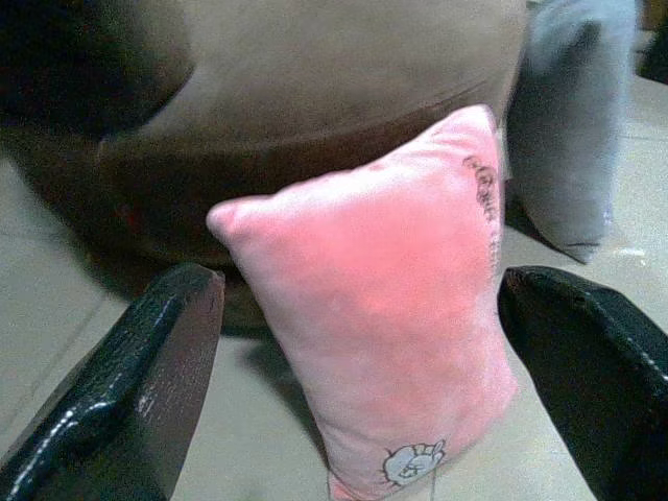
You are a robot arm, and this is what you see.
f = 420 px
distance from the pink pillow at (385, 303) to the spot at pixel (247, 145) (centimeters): 17.8
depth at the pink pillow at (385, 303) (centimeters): 34.1
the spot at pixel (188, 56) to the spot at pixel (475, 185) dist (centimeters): 28.8
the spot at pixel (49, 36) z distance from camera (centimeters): 30.7
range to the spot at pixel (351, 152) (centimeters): 38.0
